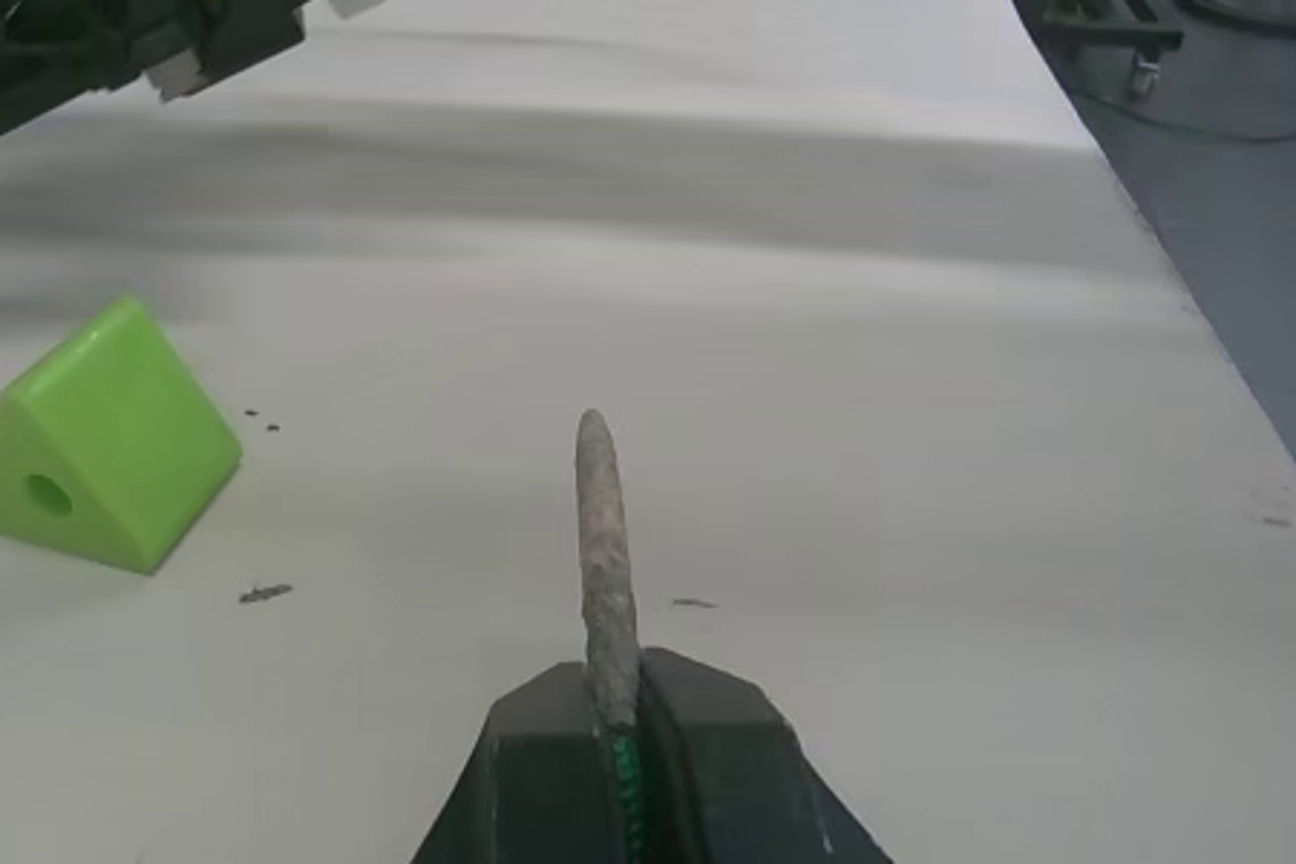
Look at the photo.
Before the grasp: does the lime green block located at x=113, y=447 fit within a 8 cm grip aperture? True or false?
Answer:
true
